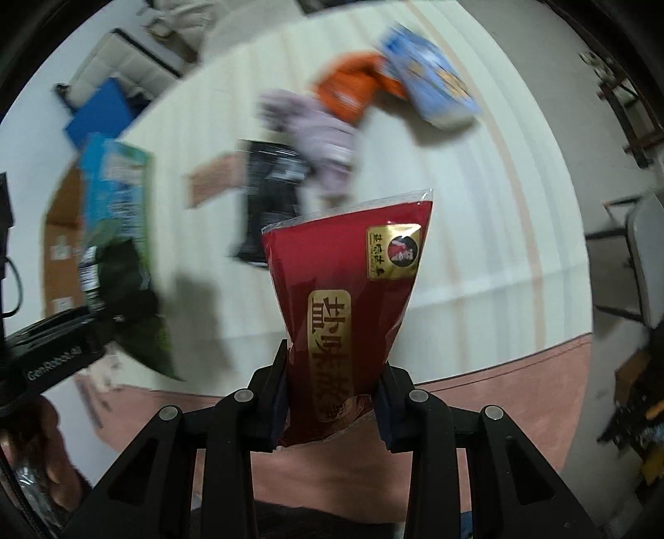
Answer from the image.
Query: If I'm looking through this camera, how far away is the spot at pixel column 366, row 350?
A: 0.161 m B: 0.080 m
Result: B: 0.080 m
Query: The spot at pixel column 462, row 89 vs the spot at pixel column 395, row 468, which is nearer the lens?
A: the spot at pixel column 462, row 89 B: the spot at pixel column 395, row 468
Result: A: the spot at pixel column 462, row 89
Query: How far away from the viewer does the spot at pixel column 270, row 426 sit?
A: 0.034 m B: 0.064 m
Result: B: 0.064 m
Query: Do you think the spot at pixel column 316, row 294 or the spot at pixel column 258, row 101 is closer to the camera?
A: the spot at pixel column 316, row 294 B: the spot at pixel column 258, row 101
Result: A: the spot at pixel column 316, row 294
Query: How far from the camera would you say the spot at pixel column 383, row 353 is?
A: 0.082 m B: 0.018 m C: 0.030 m D: 0.050 m
Result: A: 0.082 m
